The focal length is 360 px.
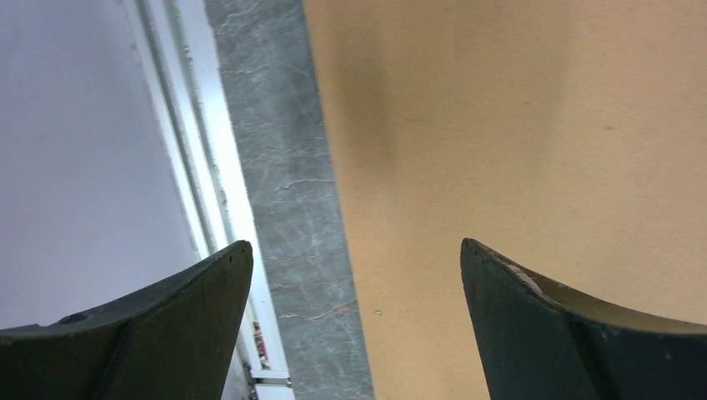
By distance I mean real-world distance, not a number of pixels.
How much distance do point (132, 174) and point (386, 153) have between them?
0.18 m

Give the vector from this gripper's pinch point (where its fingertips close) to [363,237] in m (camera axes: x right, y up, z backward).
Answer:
(0.005, -0.005, -0.085)

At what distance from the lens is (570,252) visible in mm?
219

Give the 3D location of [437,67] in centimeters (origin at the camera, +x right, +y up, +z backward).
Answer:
(4.1, 7.1, -19.0)

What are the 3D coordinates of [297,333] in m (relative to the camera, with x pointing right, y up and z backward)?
(-0.048, -0.102, -0.276)

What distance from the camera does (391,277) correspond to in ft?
0.80

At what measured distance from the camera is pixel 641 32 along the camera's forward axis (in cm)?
17.2

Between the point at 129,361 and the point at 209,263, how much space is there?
1.76 inches

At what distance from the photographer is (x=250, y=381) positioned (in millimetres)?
332

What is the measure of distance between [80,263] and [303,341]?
15.7cm

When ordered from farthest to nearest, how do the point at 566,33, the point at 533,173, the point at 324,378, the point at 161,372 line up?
the point at 324,378, the point at 533,173, the point at 566,33, the point at 161,372

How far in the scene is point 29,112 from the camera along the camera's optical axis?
0.19 meters

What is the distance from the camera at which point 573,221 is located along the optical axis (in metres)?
0.21

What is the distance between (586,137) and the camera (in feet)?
0.63

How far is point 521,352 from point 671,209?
176 mm

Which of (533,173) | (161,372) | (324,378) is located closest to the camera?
(161,372)

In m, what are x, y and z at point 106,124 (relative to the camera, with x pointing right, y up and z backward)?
(-0.165, 0.050, -0.233)

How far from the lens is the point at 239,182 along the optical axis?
0.25 m

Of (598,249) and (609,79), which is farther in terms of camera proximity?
(598,249)

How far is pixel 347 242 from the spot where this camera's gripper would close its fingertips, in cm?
9.1

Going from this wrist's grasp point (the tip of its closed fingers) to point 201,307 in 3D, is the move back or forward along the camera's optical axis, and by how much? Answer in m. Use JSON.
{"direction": "back", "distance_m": 0.050}

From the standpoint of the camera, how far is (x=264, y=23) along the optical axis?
7.70 inches

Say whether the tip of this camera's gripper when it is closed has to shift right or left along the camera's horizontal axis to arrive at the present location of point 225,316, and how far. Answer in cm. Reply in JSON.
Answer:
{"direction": "left", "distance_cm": 4.2}

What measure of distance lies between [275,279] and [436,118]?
0.16 m

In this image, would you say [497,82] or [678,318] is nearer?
[497,82]

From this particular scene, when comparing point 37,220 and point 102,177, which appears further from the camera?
point 102,177

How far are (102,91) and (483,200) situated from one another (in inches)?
9.92
